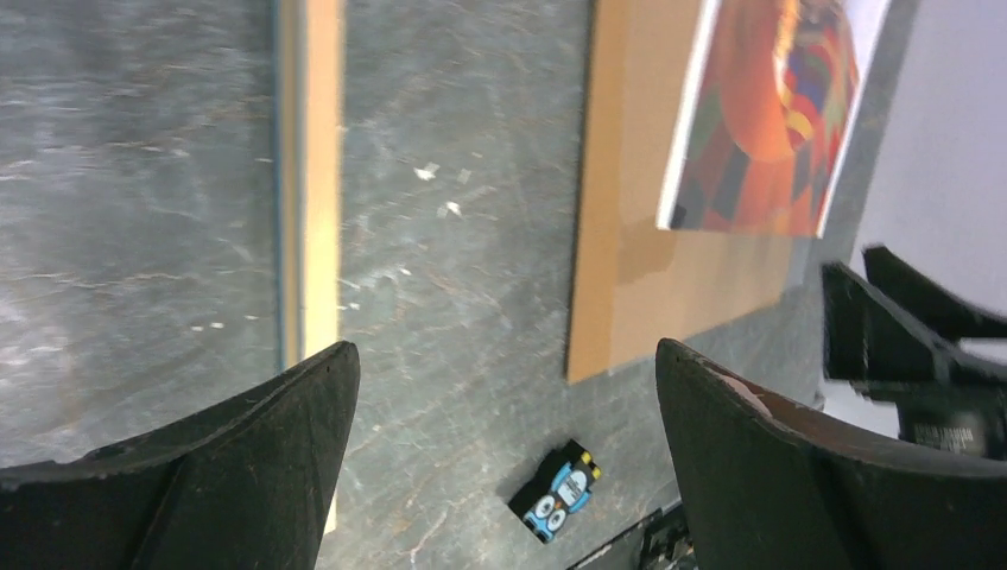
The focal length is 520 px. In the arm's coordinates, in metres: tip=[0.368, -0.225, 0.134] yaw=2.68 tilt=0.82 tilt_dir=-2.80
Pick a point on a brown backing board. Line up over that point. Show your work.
Brown backing board: at (665, 284)
Where the gripper would land: (348, 256)
Error right in the image ≈ 0.247 m
Error up in the image ≈ -0.065 m
Image right, in the arm's axes = (cos(yaw), sin(yaw)) = (cos(2.68), sin(2.68)) = (-0.895, 0.445)
Image up, in the arm's axes = (-sin(yaw), cos(yaw)) = (-0.445, -0.895)
Move = error right * image right + error up * image up = 0.247 * (-0.895, 0.445) + (-0.065) * (-0.445, -0.895) = (-0.192, 0.168) m
Target = tip + move = (0.368, -0.225) + (-0.192, 0.168) = (0.176, -0.057) m
Length of the move = sqrt((-0.192)^2 + 0.168^2) = 0.255 m
Lined up before the move (within 0.02 m)? 0.255 >= 0.02, so no
